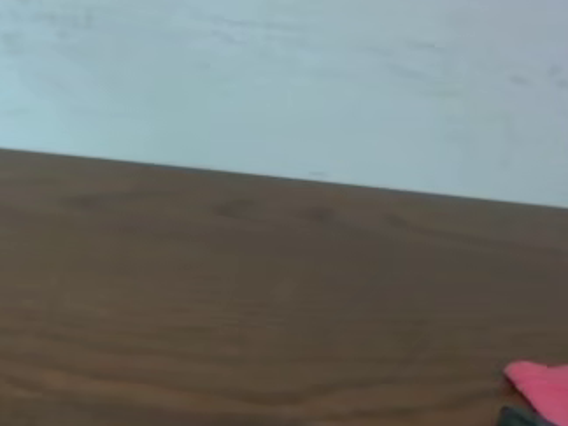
> What's the distance from my viewpoint to the pale wall at (x=211, y=41)? A rough figure will do.
Close to 55 cm.
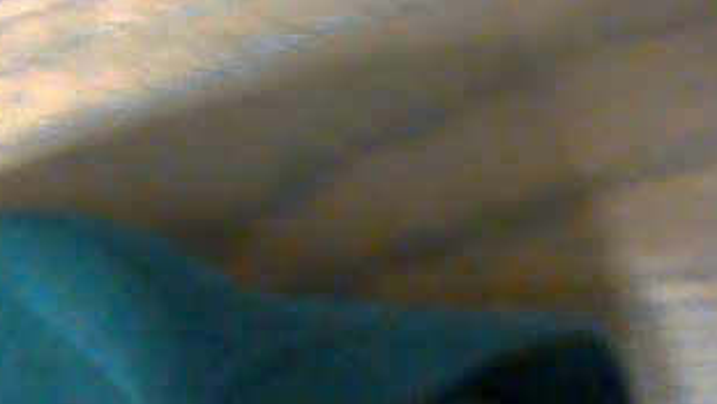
> What's the distance from my viewpoint to the point at (x=434, y=135)? A rough figure will do.
Close to 15 cm.
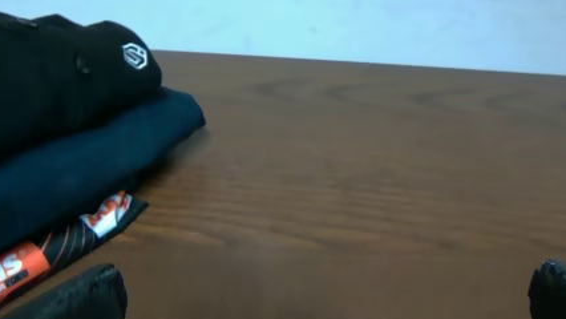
> What's the distance from my viewpoint to the black T-shirt at (x=9, y=92)? A rough figure will do.
Close to 26 cm.
